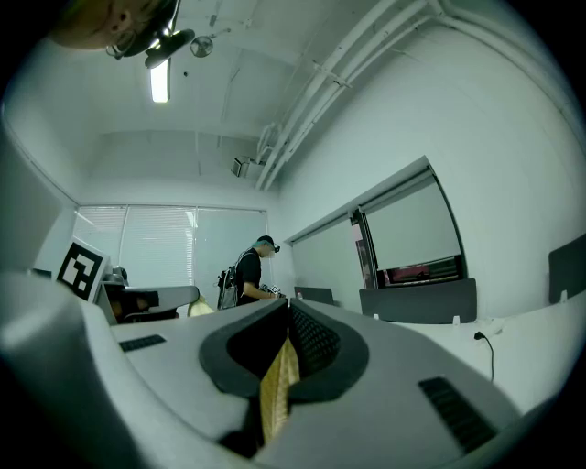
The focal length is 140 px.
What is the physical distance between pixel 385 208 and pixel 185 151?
3.218 meters

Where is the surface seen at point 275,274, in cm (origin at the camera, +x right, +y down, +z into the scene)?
(-28.1, 69.1, 215.5)

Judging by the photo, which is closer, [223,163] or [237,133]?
[237,133]

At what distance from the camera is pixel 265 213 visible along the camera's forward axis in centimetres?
243.4

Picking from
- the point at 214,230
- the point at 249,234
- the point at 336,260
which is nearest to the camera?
the point at 336,260

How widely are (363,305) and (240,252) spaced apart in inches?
69.48

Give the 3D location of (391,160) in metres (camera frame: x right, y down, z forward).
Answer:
(0.738, -0.528, 0.843)

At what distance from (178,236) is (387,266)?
8.343ft

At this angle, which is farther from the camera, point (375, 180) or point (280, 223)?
point (280, 223)

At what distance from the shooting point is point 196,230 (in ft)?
5.965

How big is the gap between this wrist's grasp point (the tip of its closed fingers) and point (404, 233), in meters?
1.209

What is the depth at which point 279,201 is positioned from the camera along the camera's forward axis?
2.633 meters

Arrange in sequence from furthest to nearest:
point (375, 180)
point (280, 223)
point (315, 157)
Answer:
point (280, 223)
point (315, 157)
point (375, 180)

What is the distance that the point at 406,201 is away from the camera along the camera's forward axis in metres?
0.899

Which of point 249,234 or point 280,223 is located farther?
point 280,223

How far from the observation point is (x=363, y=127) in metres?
1.029

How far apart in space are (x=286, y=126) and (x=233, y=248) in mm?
1808

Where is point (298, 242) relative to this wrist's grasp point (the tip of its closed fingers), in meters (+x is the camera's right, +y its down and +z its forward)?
(0.094, 0.125, 2.131)

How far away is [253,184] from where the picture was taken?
248.4 cm

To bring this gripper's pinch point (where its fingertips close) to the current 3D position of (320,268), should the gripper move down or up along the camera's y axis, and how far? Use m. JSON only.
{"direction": "down", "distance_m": 0.438}

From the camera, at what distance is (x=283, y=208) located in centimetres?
245.1

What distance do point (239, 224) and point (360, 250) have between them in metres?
1.793

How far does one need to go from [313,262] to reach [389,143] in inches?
62.44

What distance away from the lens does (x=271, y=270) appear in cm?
217.8

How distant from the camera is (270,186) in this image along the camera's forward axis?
264.2 cm

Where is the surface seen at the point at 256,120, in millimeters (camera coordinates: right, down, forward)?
(-602, -1863, 1926)

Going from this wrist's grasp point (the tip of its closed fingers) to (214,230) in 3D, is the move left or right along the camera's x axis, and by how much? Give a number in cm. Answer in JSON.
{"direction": "left", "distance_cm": 118.1}
